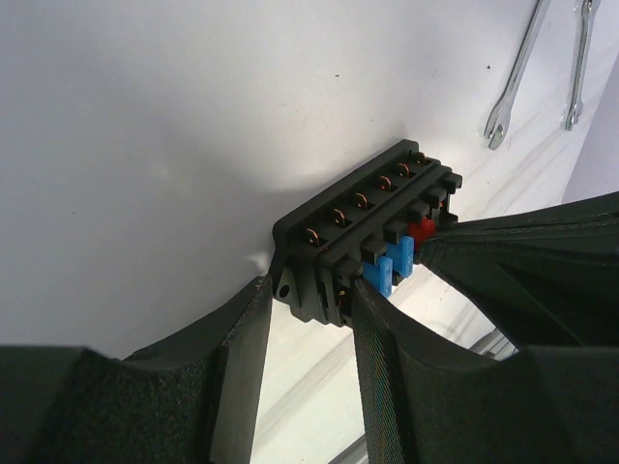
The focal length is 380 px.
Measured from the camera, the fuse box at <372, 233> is 15.1 centimeters away.
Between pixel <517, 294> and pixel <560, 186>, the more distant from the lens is pixel <560, 186>.
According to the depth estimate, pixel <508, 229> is 13.8 centimeters from the camera.
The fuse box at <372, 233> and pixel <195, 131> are 7.7 centimeters apart.
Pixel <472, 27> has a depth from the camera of 20.8 centimeters.
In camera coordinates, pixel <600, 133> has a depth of 57.7 centimeters.
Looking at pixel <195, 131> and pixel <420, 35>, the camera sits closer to pixel <195, 131>.
